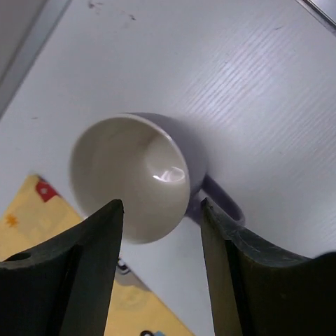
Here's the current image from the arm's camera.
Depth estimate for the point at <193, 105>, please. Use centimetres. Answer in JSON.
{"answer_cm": 25.2}
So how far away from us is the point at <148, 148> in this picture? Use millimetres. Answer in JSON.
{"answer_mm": 246}
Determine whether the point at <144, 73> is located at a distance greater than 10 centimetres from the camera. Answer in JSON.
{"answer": true}
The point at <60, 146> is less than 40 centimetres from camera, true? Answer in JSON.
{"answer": true}
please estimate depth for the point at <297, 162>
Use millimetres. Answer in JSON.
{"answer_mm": 233}
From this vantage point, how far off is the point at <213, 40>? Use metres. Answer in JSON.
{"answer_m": 0.238}
